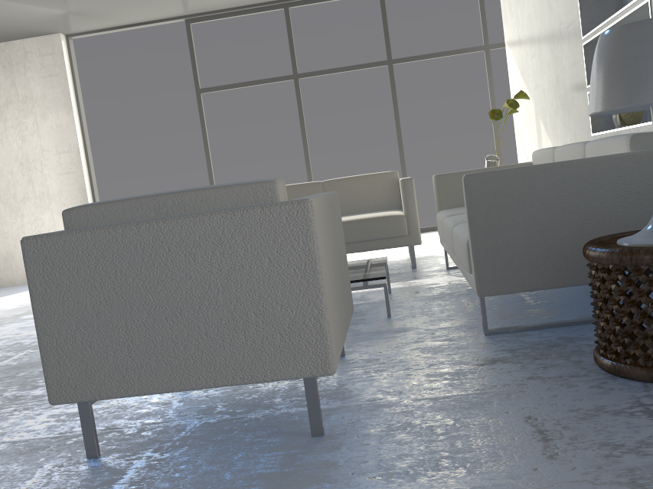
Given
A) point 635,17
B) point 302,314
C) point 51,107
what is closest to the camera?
point 302,314

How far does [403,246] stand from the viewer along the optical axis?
4.42 metres

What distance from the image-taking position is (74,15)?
21.0ft

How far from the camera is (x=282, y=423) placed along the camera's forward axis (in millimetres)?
1835

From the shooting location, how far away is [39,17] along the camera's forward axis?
20.7 feet

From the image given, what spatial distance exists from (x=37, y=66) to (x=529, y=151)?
4958 mm

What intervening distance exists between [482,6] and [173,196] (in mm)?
5729

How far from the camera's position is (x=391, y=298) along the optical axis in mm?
3485

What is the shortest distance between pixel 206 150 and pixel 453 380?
549cm

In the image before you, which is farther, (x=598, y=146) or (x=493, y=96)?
(x=493, y=96)

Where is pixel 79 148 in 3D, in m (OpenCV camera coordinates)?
(-2.54, -0.99, 7.02)

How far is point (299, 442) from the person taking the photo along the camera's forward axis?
1.68 meters

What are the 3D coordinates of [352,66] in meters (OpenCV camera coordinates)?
(0.26, -1.79, 6.83)

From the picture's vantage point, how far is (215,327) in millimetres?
1683

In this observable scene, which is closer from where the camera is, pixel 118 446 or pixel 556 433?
pixel 556 433

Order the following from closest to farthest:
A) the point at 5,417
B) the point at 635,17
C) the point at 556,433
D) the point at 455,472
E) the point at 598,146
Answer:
the point at 455,472
the point at 556,433
the point at 5,417
the point at 598,146
the point at 635,17

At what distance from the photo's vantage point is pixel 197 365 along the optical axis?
5.57 ft

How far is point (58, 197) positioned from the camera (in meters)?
7.09

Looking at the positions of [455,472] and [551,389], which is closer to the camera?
[455,472]

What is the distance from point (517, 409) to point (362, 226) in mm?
2777

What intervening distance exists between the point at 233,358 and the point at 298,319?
0.63 feet

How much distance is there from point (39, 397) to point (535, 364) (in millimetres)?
1733

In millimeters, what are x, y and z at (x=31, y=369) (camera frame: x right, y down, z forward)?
(-1282, 543, 2969)
